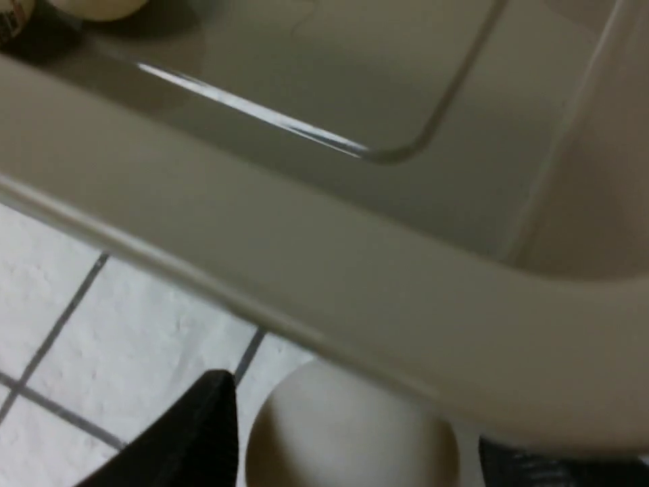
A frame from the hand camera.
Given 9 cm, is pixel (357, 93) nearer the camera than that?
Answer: no
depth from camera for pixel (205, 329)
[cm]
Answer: approximately 15.2 cm
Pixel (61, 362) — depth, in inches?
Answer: approximately 6.0 in
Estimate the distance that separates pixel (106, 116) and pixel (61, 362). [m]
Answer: approximately 0.103 m
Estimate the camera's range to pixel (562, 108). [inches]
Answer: approximately 6.3 in
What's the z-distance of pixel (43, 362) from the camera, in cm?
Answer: approximately 15.3 cm
